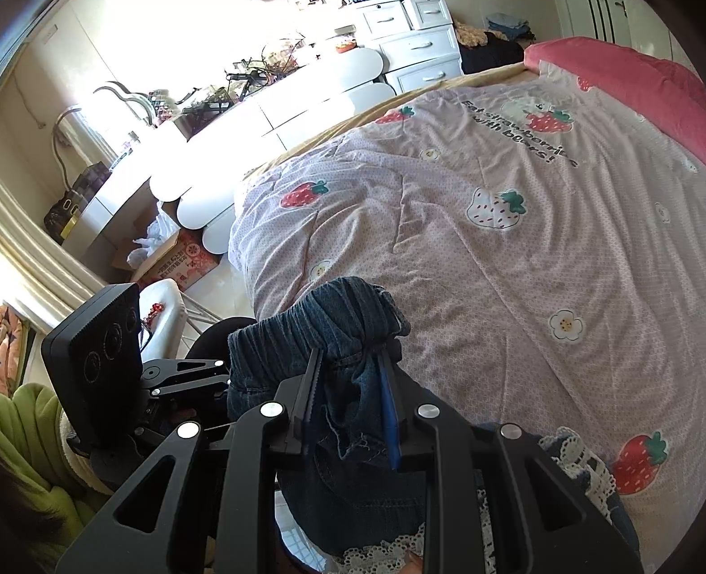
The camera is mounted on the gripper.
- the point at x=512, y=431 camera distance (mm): 61
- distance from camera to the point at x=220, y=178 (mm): 1053
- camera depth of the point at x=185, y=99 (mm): 960
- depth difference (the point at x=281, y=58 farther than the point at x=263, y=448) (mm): 930
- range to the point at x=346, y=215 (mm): 343
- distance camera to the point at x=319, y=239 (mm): 331
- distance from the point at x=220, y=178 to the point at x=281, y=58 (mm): 710
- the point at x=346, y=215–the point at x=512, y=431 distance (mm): 316
